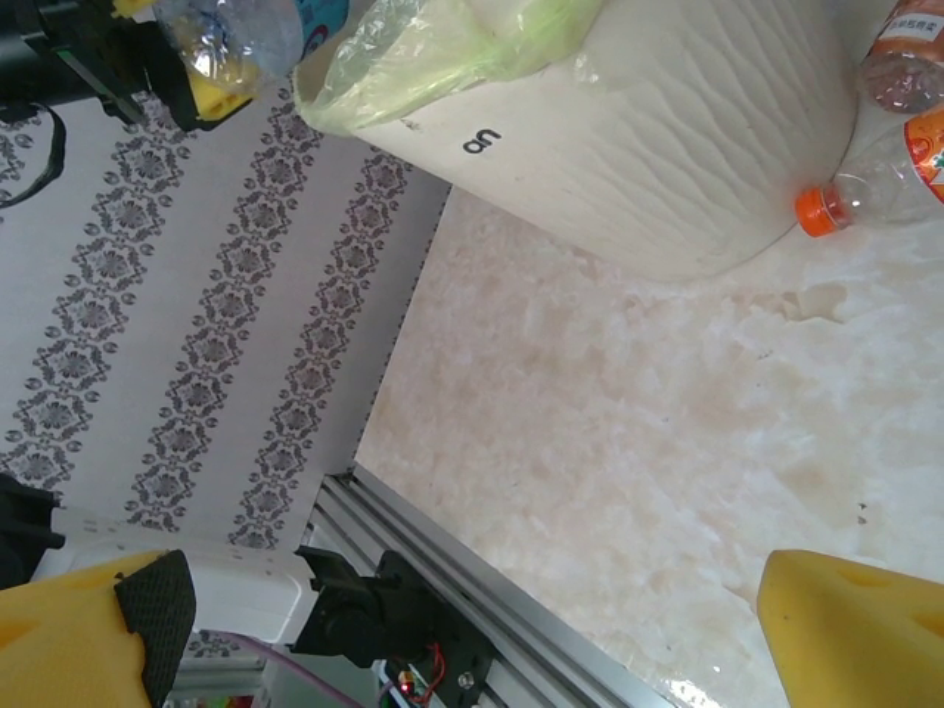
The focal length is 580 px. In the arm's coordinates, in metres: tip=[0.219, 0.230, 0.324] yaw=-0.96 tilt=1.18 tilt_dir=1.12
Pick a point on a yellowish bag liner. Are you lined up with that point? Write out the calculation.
Yellowish bag liner: pixel (428, 52)
Going straight down, the gripper lands: right of the picture
Offset right in the picture ≈ -0.055 m
Offset up in the picture ≈ 0.221 m
Picture right, in the arm's axes = (cos(yaw), sin(yaw)) = (cos(-0.96), sin(-0.96)) = (0.574, -0.819)
Picture up, in the arm's axes = (-sin(yaw), cos(yaw)) = (0.819, 0.574)
Move = offset right · picture right + offset up · picture up = -0.055 · (0.574, -0.819) + 0.221 · (0.819, 0.574) = (0.149, 0.172) m
New position = tip + move = (0.219, 0.230) + (0.149, 0.172) = (0.368, 0.402) m
Length of the move = √(0.149² + 0.172²) = 0.228 m
Lined up (within 0.02 m)? 0.228 ≥ 0.02, so no
